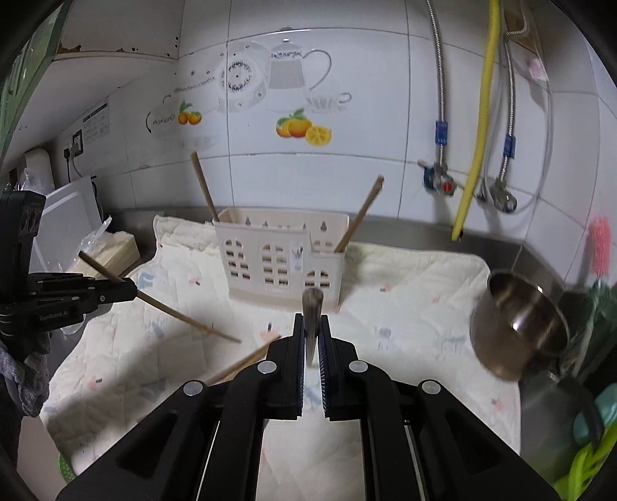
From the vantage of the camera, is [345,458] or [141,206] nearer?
[345,458]

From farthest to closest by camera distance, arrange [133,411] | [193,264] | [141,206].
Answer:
[141,206], [193,264], [133,411]

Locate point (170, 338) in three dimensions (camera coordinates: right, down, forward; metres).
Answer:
(-0.212, 0.119, 0.310)

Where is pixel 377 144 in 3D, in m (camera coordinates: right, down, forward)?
(0.121, -0.203, 0.361)

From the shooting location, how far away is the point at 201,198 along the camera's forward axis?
480mm

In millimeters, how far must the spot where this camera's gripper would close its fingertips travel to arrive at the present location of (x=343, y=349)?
44

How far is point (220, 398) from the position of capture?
0.200 feet

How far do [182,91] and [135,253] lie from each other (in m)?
0.42

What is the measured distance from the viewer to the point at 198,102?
1.189 feet

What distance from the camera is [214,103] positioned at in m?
0.36

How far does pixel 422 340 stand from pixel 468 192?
0.906 ft

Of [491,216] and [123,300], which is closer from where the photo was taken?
[123,300]

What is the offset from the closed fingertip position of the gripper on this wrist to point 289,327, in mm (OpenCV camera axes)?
(-28, 62, 217)

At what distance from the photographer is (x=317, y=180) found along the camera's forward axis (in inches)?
16.44

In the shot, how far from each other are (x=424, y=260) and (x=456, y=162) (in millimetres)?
197

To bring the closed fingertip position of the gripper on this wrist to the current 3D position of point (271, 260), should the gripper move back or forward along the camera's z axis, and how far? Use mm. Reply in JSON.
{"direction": "forward", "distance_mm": 206}

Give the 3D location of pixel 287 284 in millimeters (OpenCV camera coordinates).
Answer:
(-30, 34, 355)

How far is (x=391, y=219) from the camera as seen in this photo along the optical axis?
16.51 inches

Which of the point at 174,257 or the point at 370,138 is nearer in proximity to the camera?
the point at 370,138

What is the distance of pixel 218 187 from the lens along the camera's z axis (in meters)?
0.46

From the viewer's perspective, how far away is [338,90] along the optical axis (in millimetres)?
323

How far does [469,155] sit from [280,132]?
1.143ft

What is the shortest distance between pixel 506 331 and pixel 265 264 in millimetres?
347

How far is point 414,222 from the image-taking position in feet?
1.35

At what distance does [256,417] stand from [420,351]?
316 mm

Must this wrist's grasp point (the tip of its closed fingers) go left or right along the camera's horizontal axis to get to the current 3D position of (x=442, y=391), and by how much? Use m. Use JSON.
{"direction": "right", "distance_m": 0.039}

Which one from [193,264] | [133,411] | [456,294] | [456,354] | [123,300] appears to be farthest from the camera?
[193,264]
